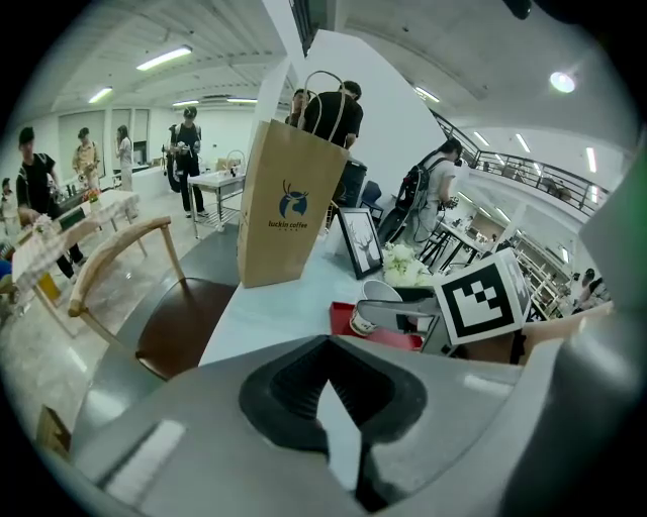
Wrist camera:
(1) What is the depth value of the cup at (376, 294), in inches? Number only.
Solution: 10.4
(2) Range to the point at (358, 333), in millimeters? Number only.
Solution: 260
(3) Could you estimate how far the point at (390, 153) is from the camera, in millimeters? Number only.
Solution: 2374
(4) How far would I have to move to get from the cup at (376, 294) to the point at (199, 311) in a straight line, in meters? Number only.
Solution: 0.542
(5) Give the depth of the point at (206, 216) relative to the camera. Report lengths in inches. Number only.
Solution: 70.0
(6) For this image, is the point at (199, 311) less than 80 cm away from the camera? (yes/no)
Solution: Yes.
